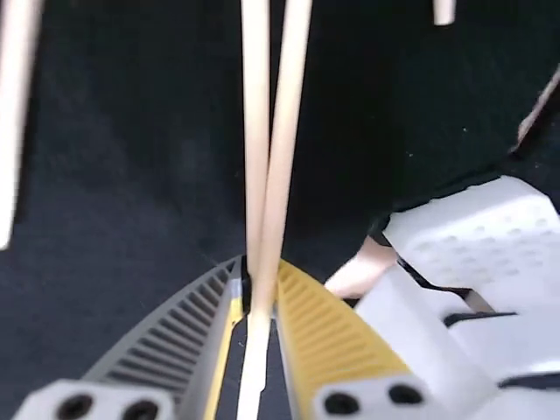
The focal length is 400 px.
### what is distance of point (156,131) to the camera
119 millimetres

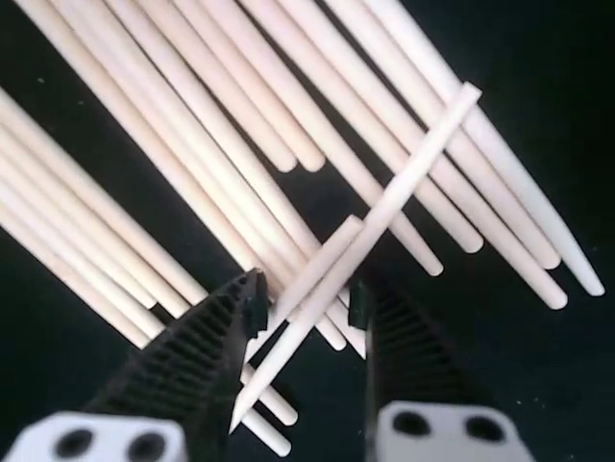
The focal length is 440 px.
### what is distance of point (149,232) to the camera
124 millimetres

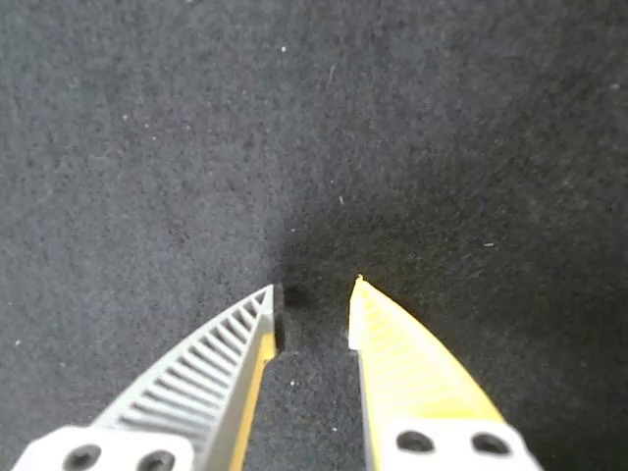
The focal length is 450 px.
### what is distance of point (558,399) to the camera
121 millimetres

